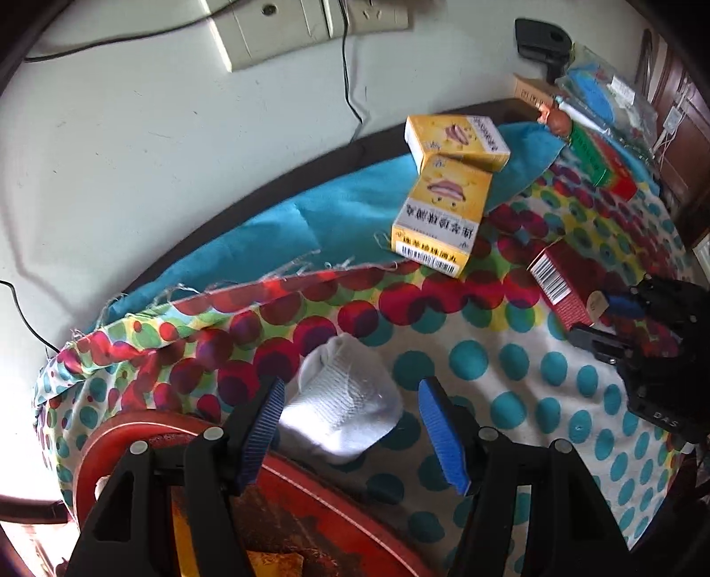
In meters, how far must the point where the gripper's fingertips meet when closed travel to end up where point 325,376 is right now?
0.02

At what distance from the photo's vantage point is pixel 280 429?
145 mm

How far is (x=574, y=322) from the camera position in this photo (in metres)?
0.14

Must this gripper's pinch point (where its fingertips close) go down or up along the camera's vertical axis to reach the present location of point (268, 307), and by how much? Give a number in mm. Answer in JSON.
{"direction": "up", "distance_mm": 34}

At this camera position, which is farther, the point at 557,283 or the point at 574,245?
the point at 574,245

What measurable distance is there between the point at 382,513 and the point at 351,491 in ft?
0.08

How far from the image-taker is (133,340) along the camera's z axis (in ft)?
0.54

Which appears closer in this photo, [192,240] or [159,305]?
[159,305]

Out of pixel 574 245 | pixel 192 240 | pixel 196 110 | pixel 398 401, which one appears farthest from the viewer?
pixel 192 240

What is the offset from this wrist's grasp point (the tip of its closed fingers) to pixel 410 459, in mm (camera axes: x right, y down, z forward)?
(35, 53, 7)

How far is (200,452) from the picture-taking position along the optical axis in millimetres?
61

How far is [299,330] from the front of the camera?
0.17 metres

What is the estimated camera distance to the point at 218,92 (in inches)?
5.57

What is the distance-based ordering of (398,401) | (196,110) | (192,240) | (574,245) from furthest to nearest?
(192,240) > (574,245) > (196,110) > (398,401)

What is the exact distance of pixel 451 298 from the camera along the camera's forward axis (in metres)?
0.17

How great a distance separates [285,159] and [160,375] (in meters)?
0.22

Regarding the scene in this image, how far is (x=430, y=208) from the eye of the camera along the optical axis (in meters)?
0.16

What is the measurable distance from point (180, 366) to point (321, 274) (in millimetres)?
125

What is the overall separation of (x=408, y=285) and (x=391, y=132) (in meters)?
0.19

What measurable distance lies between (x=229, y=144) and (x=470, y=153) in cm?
20.3

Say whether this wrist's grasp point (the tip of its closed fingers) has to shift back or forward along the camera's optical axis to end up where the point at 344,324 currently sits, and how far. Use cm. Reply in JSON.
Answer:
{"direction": "forward", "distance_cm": 4.2}

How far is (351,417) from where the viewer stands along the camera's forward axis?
0.371ft

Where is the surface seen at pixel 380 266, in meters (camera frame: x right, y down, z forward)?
(0.019, -0.026, 0.175)

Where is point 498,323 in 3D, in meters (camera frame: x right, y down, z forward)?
(0.098, 0.011, 0.161)

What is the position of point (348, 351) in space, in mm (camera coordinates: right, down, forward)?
(-1, 20, 122)

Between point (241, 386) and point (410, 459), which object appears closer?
point (410, 459)
